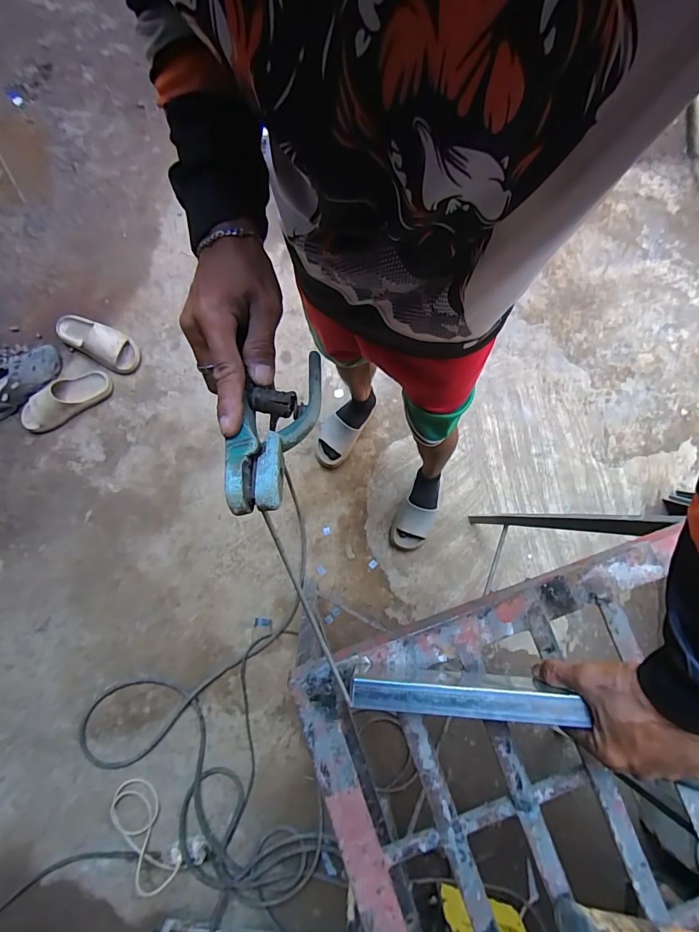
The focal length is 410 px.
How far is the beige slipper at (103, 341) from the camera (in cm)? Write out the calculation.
Edges: (58, 319), (139, 366)
Physical span across the line of sight ≈ 32.3 cm
Span in pixels = sqrt((139 - 58)^2 + (366 - 319)^2) = 94 px
Distance = focal length * physical span / span in pixels = 410 * 32.3 / 94 = 140.9 cm
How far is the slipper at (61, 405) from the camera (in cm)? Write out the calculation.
Edges: (22, 425), (107, 374)
Physical span across the line of sight ≈ 33.2 cm
Span in pixels = sqrt((107 - 22)^2 + (425 - 374)^2) = 99 px
Distance = focal length * physical span / span in pixels = 410 * 33.2 / 99 = 137.5 cm
